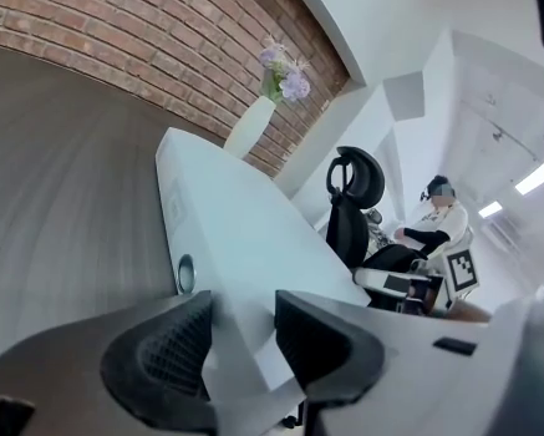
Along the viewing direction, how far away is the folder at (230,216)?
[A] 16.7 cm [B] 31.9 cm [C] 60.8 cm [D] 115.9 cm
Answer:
A
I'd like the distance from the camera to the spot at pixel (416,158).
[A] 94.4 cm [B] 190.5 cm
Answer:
B
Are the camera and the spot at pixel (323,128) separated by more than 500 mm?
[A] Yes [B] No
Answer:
A
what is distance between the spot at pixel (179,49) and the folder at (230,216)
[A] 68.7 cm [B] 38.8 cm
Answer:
A
